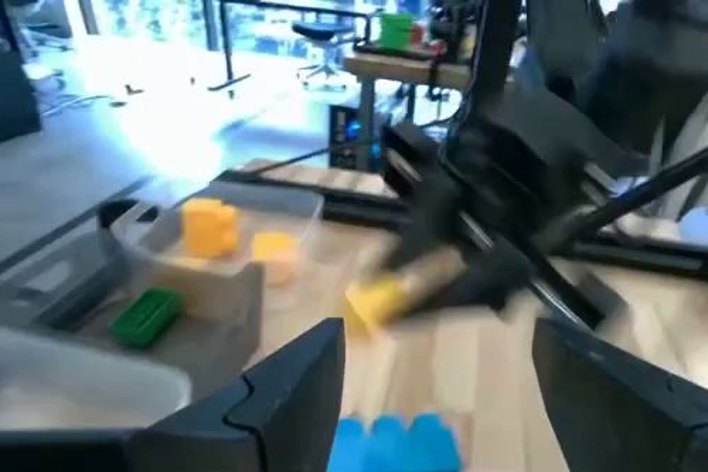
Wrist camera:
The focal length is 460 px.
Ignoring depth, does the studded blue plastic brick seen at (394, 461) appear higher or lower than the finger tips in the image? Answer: lower
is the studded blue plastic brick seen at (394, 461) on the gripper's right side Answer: no
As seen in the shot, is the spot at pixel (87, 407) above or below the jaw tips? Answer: below
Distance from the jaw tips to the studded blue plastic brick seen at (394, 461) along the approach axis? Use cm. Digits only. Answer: 16.2
